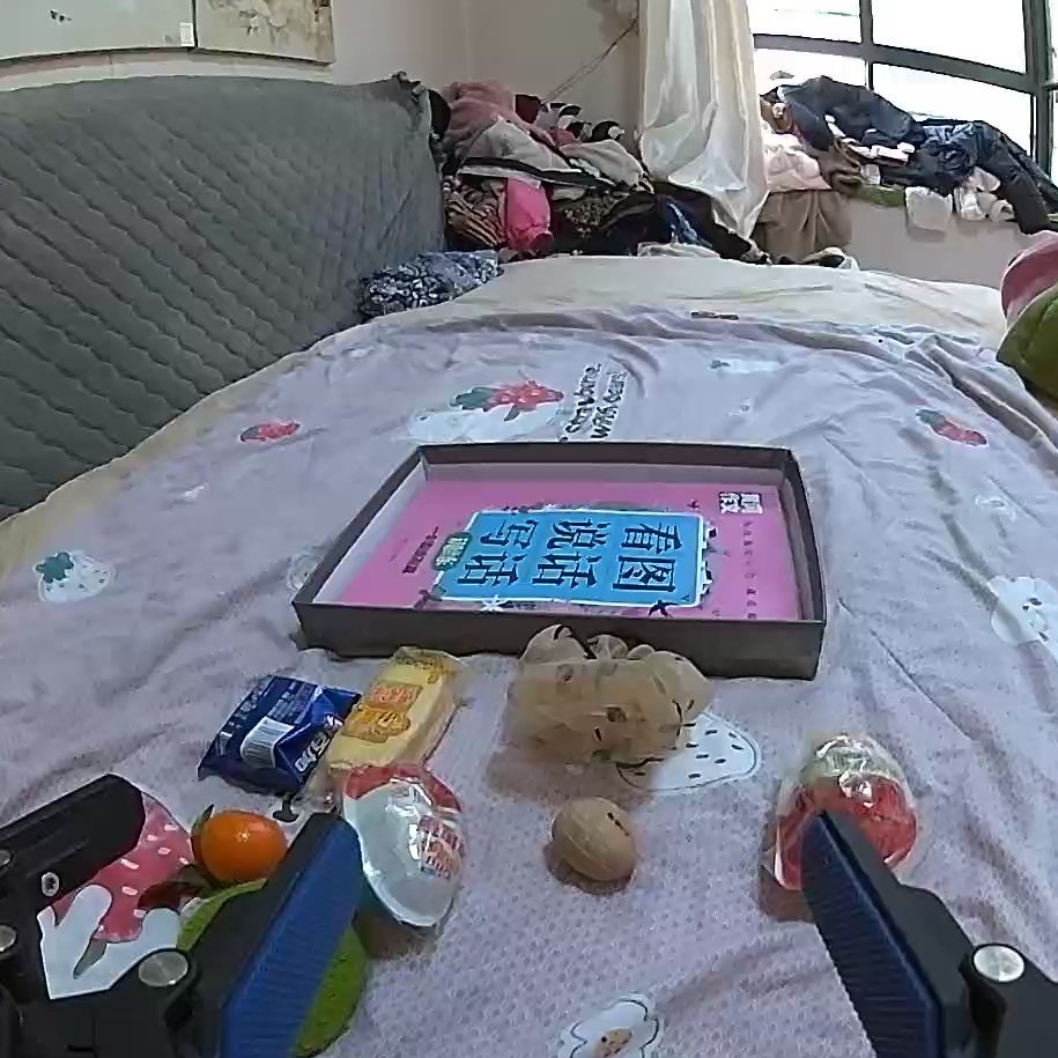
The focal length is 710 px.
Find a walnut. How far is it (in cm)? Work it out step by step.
Pixel: (596, 840)
Opposite edges: (594, 797), (594, 886)
Span in pixels = 886 - 797 = 89 px
Physical span ~ 3.4 cm
Depth = focal length * physical span / span in pixels = 710 * 3.4 / 89 = 27.1 cm
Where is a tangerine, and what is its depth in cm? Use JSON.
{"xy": [241, 845], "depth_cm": 25.8}
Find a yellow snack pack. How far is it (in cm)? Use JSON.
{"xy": [397, 722], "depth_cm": 31.7}
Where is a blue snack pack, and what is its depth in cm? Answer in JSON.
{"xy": [275, 733], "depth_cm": 32.1}
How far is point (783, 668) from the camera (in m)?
0.36
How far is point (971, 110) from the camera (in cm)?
230.3
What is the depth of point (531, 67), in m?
2.12
